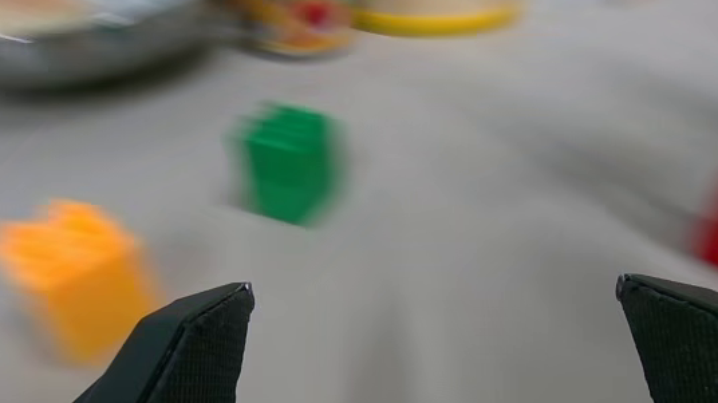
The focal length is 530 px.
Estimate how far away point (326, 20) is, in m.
0.348
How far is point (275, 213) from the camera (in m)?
0.224
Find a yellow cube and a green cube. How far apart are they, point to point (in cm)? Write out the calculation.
Yellow cube: pixel (74, 263), depth: about 15.2 cm
Green cube: pixel (285, 149), depth: about 20.2 cm
Gap in the image plane: about 6.8 cm
Depth gap = 20.2 - 15.2 = 5.0 cm
Straight-line distance = sqrt(gap in the image plane^2 + depth gap^2) = sqrt(6.8^2 + 5.0^2) = 8.4 cm
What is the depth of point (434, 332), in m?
0.173
